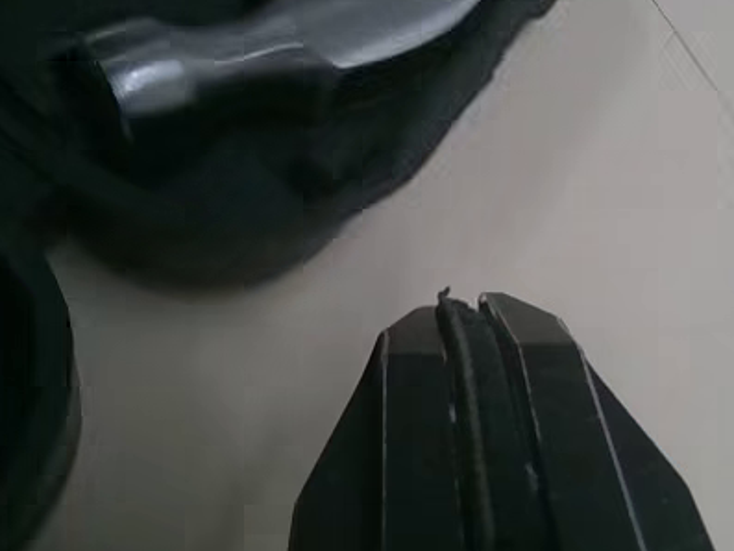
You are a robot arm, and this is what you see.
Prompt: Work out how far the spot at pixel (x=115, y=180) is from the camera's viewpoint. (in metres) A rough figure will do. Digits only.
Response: 0.12

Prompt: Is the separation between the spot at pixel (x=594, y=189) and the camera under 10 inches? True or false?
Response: True

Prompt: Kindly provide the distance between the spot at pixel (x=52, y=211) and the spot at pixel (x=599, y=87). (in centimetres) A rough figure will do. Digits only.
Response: 14

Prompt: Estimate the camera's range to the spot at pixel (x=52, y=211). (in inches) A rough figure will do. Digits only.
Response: 5

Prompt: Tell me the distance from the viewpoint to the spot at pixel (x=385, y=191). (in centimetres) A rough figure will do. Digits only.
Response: 13

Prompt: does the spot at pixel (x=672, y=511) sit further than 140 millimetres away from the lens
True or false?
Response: False

